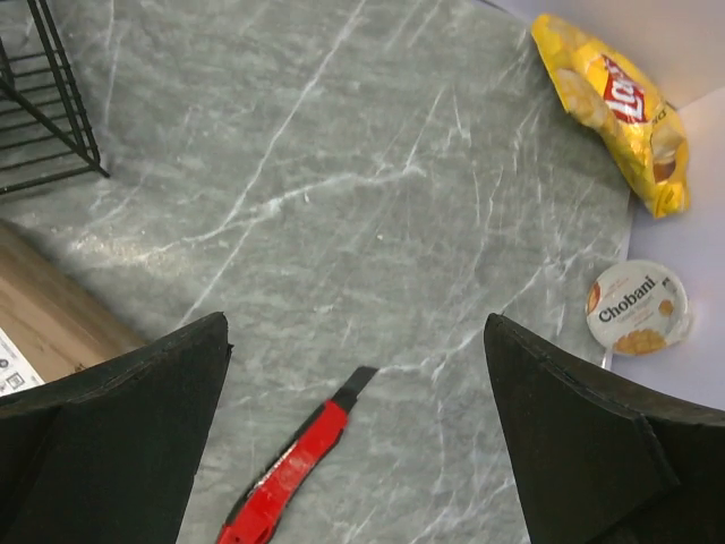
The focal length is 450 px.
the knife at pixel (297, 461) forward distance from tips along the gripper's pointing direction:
0.031m
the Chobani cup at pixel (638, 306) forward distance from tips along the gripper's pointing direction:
0.168m
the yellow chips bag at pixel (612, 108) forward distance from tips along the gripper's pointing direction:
0.305m
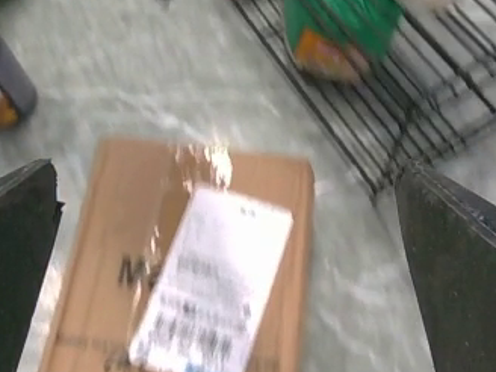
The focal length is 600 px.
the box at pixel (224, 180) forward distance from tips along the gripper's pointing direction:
0.161m
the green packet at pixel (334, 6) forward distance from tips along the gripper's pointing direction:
0.305m
